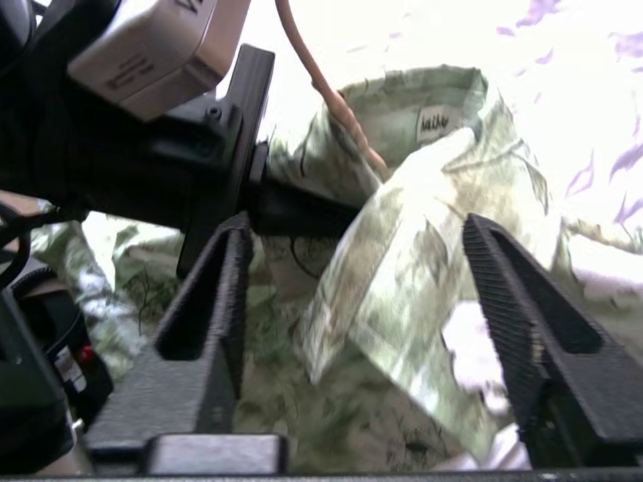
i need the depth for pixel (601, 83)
approximately 61.7 centimetres

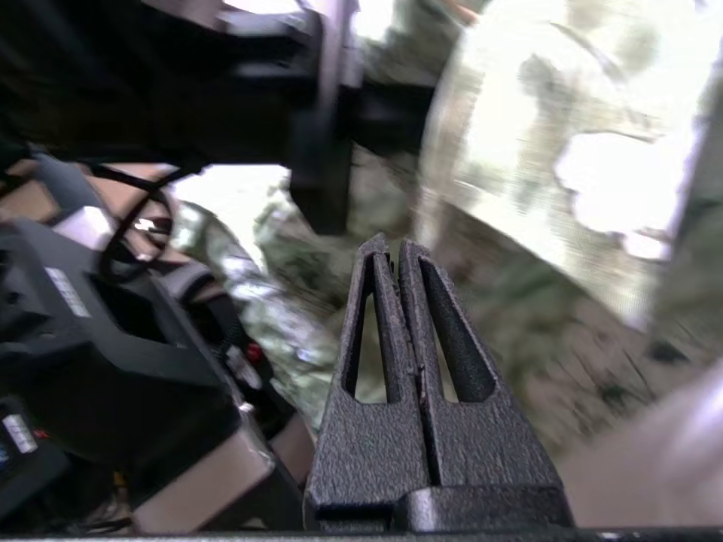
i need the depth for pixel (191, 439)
approximately 51.5 centimetres

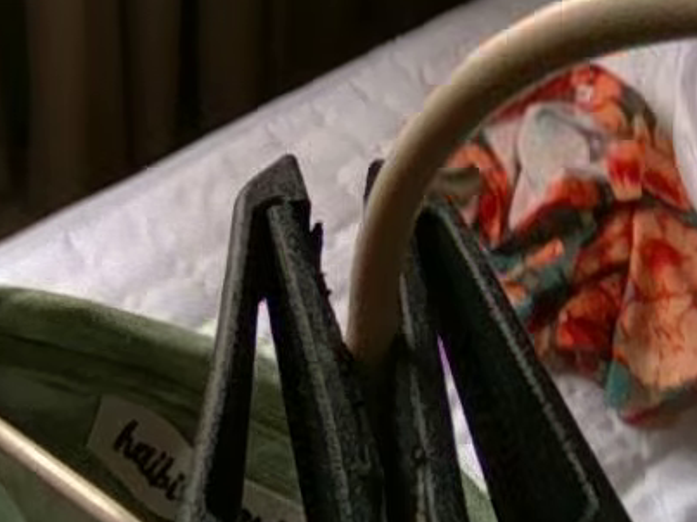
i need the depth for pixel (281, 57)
approximately 213.7 centimetres

